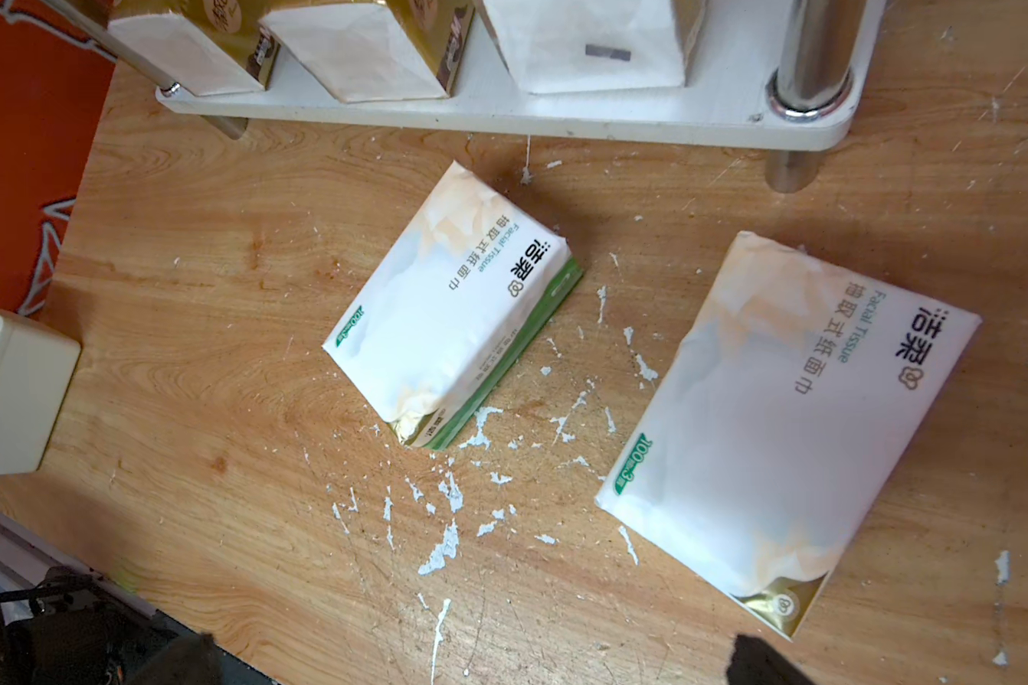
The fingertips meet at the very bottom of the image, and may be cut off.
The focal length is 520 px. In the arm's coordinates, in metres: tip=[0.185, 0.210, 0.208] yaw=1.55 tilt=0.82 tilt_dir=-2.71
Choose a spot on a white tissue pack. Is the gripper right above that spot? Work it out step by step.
White tissue pack: at (813, 363)
Going straight down, the gripper lands at: (643, 573)
Gap right in the image ~ 0.079 m
Gap up in the image ~ 0.082 m
Image right, in the arm's axes = (cos(yaw), sin(yaw)) = (cos(1.55), sin(1.55)) = (0.021, 1.000)
Image up, in the arm's axes = (-sin(yaw), cos(yaw)) = (-1.000, 0.021)
Move = gap right * image right + gap up * image up = 0.079 * (0.021, 1.000) + 0.082 * (-1.000, 0.021) = (-0.080, 0.081) m
Goal = tip + move = (0.185, 0.210) + (-0.080, 0.081) = (0.105, 0.291) m
Length of the move = sqrt((-0.080)**2 + 0.081**2) = 0.114 m
Lined up (within 0.02 m)? 0.114 >= 0.02, so no
